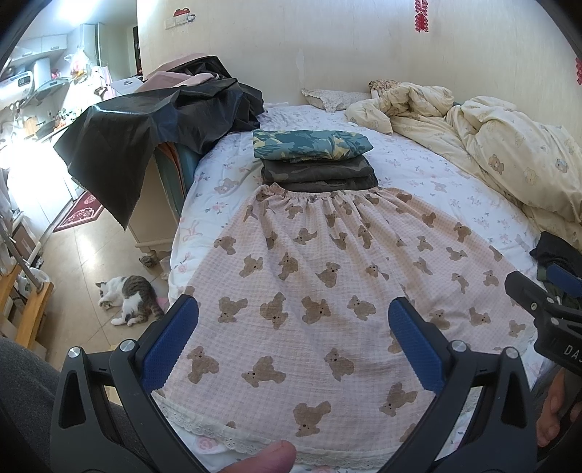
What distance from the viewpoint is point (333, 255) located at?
14.23 inches

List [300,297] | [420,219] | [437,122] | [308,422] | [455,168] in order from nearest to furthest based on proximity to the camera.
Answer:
[308,422] → [300,297] → [420,219] → [455,168] → [437,122]

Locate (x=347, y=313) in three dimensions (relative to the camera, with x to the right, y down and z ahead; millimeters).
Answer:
(74, 106, 281)

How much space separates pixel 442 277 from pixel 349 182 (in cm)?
31.2

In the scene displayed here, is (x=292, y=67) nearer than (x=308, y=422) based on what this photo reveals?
No

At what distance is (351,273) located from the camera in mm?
335

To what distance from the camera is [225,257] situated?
34.6 cm

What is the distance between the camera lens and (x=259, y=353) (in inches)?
9.31

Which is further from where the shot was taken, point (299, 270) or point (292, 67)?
point (292, 67)

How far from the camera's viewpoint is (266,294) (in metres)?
0.291

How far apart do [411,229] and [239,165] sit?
1.560ft

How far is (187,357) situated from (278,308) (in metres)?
0.133

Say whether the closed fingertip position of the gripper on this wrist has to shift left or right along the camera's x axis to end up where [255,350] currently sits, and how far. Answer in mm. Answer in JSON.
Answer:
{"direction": "left", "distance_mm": 44}

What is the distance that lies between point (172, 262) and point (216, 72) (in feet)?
4.588

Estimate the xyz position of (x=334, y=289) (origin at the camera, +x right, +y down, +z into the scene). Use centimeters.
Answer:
(6.2, 8.0, 31.7)

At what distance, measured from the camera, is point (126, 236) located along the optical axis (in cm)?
112.2

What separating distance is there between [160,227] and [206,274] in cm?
63.1

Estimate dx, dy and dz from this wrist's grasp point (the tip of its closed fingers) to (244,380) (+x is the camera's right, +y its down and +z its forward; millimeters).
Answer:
(-54, 129, 77)

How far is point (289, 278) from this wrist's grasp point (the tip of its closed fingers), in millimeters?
201

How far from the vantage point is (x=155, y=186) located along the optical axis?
62.2 cm

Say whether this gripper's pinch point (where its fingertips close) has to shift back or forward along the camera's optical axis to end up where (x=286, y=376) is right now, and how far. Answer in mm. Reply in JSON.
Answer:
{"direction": "forward", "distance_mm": 85}

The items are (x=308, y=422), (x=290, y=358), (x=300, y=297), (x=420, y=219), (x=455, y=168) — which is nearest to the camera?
(x=308, y=422)

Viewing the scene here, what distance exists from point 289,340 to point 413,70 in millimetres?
2057

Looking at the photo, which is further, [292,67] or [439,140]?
[292,67]

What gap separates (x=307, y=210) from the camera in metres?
0.456

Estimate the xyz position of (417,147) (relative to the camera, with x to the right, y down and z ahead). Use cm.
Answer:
(54.5, -38.0, 81.9)

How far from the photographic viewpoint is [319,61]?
1.263 meters
